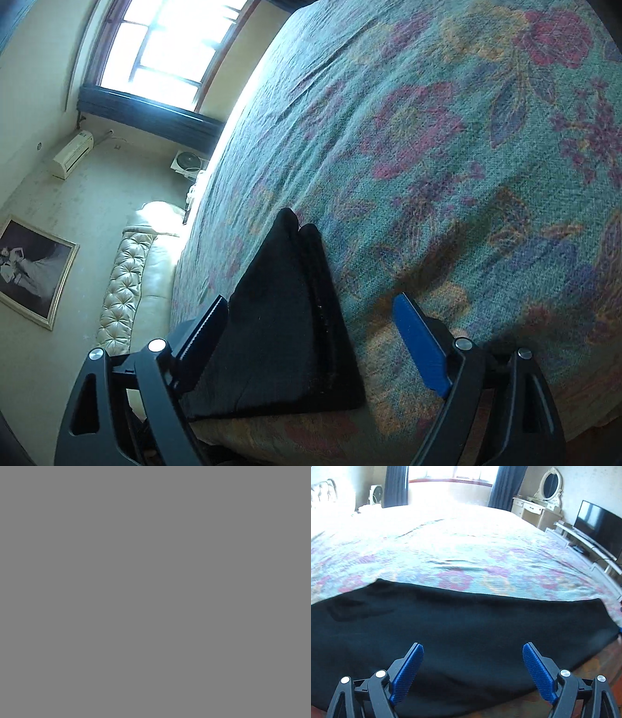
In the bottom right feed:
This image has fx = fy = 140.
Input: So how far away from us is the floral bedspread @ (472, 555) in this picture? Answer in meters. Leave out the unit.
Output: 0.387
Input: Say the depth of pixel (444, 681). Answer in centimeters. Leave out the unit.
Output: 14.0
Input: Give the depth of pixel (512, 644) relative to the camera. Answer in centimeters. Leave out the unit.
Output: 18.9
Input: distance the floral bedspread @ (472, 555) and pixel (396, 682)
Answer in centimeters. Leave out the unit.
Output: 36.3
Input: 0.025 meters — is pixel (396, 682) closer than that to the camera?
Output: No.
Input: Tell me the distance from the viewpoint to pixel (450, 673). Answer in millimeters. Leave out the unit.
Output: 149
